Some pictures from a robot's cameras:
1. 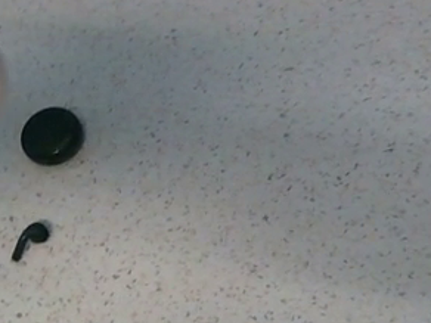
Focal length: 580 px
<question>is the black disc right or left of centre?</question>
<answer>left</answer>
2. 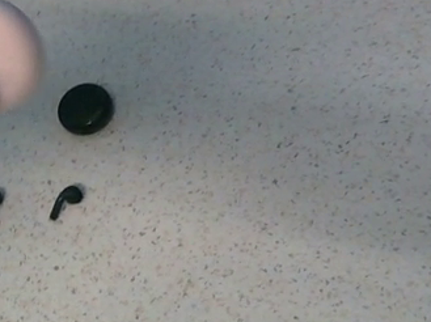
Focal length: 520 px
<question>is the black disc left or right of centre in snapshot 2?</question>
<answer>left</answer>
